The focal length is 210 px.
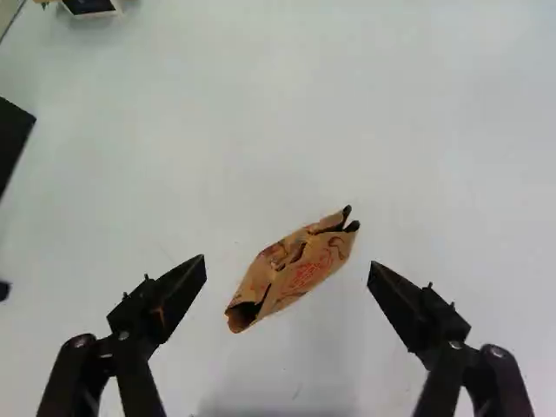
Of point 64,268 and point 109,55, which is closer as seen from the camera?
point 64,268

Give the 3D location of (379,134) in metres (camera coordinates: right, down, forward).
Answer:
(0.382, -0.337, 0.851)

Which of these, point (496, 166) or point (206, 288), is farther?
point (496, 166)

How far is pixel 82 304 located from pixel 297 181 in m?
0.878

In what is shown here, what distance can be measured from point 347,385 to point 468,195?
32.46 inches

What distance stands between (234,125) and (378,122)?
1.952 ft

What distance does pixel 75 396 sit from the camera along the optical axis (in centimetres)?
7.8

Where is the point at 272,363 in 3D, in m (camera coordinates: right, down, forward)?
(-0.044, 0.483, 0.682)

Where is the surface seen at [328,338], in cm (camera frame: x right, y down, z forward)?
(14.5, 41.0, 69.9)

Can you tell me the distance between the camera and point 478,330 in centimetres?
70.4

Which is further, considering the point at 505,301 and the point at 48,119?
the point at 48,119

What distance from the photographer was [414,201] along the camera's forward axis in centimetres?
79.6

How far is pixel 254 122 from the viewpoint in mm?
857

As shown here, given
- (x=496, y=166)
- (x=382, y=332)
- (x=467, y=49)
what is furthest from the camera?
(x=467, y=49)

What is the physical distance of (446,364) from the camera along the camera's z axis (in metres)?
0.095

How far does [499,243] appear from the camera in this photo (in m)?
0.765

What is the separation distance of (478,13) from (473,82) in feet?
1.543

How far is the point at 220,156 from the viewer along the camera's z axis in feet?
2.712

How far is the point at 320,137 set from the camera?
84.6cm

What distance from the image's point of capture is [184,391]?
2.168 ft

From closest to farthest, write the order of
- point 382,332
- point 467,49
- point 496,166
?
point 382,332, point 496,166, point 467,49

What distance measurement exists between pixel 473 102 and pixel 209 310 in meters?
1.362

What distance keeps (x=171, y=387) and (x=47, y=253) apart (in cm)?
66.4
